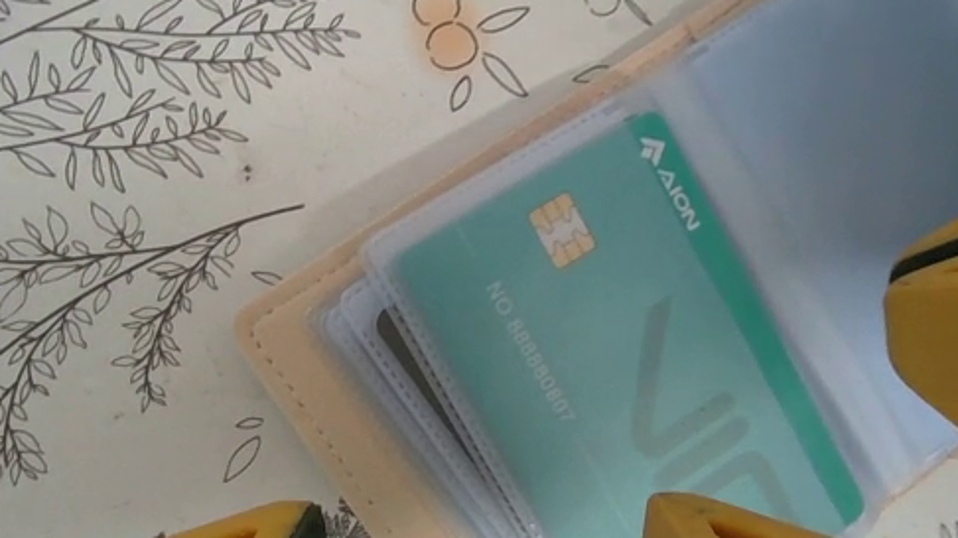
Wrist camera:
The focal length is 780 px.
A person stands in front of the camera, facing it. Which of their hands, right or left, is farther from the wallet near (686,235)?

Right

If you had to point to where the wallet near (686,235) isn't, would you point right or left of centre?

Left

